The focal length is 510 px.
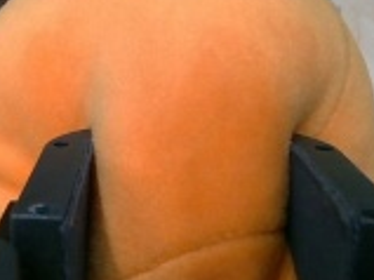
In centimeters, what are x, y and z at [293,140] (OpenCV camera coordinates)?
(1.9, 0.0, 9.7)

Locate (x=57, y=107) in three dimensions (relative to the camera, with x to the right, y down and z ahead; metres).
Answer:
(-0.024, -0.006, 0.092)

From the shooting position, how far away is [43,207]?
0.07m

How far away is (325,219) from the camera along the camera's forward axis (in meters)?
0.08

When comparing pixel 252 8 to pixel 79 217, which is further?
pixel 252 8

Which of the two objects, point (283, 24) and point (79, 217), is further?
point (283, 24)

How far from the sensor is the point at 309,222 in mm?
85

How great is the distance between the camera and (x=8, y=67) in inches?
3.70

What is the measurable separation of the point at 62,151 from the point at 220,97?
28mm

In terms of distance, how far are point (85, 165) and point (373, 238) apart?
0.142ft

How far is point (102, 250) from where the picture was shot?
0.273 ft

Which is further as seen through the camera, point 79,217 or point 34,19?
point 34,19

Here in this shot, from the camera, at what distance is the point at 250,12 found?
92mm

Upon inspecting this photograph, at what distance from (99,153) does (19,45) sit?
1.10 inches

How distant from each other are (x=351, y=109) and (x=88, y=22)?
59 millimetres

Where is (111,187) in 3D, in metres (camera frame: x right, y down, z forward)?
(-0.012, 0.008, 0.083)

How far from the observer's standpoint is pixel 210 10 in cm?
9.0

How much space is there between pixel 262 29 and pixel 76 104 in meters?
0.04

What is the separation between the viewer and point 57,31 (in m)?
0.10

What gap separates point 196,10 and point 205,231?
38mm

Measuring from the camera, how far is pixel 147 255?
8.2 cm
